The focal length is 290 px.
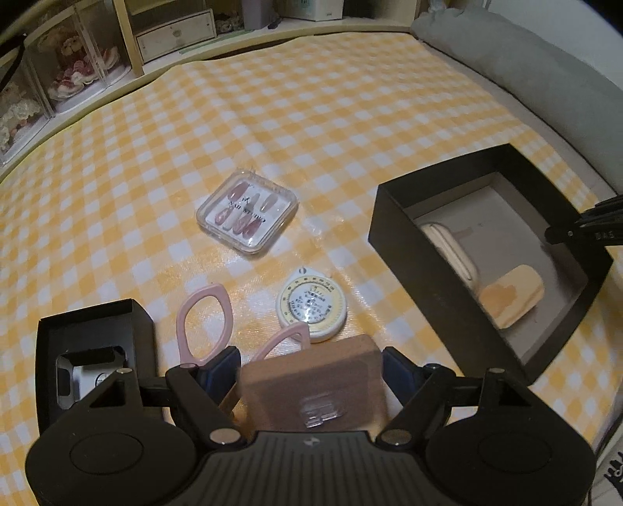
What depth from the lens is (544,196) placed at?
0.740 feet

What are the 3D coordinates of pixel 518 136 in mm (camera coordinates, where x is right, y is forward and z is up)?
(352, 350, 250)

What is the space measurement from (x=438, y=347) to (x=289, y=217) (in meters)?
0.170

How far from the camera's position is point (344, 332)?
0.215 meters

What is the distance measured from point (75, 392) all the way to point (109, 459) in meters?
0.189

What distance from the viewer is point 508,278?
209 mm

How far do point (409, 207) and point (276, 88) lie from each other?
0.915 ft

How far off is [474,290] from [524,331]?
82mm

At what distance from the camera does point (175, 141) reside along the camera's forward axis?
29.7 cm

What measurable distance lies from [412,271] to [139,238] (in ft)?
0.795

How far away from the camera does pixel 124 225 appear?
0.797 ft

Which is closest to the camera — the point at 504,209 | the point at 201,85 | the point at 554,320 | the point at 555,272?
the point at 554,320

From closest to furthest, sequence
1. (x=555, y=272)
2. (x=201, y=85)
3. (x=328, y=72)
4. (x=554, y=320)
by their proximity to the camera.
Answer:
(x=554, y=320) → (x=555, y=272) → (x=201, y=85) → (x=328, y=72)

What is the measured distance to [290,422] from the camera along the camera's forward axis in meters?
0.121

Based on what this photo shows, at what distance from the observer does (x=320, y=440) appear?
2.40 inches

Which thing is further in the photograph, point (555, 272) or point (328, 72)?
point (328, 72)

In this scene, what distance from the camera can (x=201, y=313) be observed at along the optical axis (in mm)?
215

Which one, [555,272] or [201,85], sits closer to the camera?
[555,272]

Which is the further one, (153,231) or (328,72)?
(328,72)

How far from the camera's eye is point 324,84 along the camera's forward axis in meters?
0.363

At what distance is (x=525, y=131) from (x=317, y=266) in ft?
1.573

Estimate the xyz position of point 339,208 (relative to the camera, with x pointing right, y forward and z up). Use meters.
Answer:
(0.027, 0.268, 0.072)

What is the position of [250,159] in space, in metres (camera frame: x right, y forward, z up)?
(-0.064, 0.286, 0.133)
